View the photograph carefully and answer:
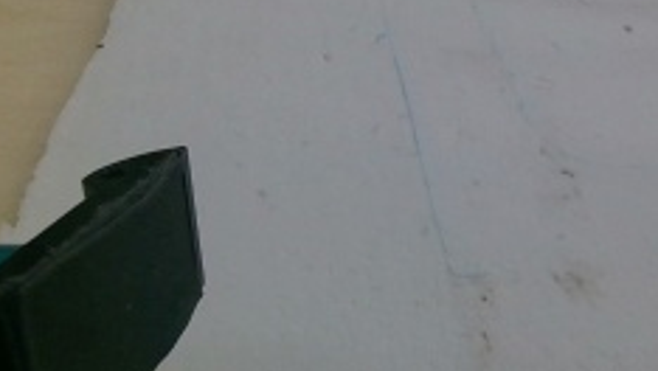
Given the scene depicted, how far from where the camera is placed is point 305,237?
0.213 m

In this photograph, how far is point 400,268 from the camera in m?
0.205

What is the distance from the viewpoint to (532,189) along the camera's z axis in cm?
23.4

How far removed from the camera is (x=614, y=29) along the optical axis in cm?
32.7

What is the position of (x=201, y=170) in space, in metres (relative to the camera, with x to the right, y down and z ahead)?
(-0.045, -0.006, 0.233)

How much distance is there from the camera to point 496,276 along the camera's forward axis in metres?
0.204

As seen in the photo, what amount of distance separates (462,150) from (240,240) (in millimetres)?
96

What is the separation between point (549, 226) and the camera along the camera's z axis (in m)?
0.220

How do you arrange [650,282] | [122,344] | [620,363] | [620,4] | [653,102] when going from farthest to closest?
[620,4] > [653,102] > [650,282] > [620,363] > [122,344]

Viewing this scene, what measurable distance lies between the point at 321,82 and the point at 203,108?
2.03 inches

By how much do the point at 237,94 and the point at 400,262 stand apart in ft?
0.350

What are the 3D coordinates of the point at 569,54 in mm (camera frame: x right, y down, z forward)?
(127, -69, 304)

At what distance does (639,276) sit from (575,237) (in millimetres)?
26

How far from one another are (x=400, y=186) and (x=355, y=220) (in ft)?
0.080

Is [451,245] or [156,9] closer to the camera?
[451,245]

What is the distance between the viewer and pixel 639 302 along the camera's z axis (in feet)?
0.650

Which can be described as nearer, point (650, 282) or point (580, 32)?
point (650, 282)

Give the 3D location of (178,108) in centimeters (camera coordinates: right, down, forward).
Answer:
(-5.9, -3.2, 25.7)

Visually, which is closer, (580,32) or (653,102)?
(653,102)

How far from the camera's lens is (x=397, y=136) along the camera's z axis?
0.251 metres

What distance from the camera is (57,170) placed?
230mm

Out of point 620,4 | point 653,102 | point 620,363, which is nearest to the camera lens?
point 620,363

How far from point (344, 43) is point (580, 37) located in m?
0.133
